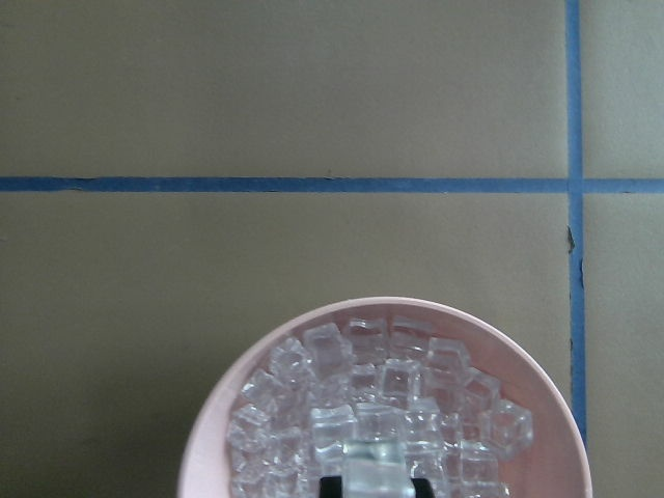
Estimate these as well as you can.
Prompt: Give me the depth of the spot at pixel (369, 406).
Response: Around 0.277 metres

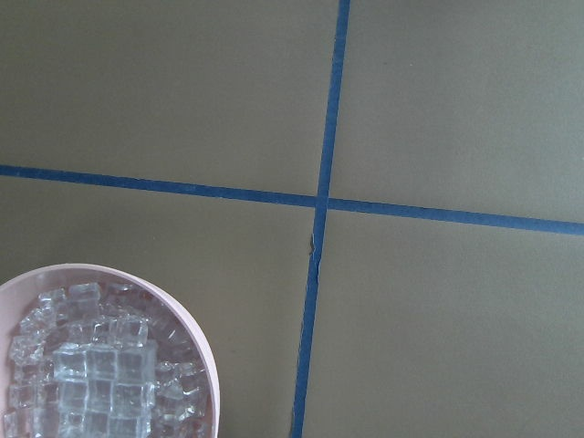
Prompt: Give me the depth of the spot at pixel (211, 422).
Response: Around 0.320 metres

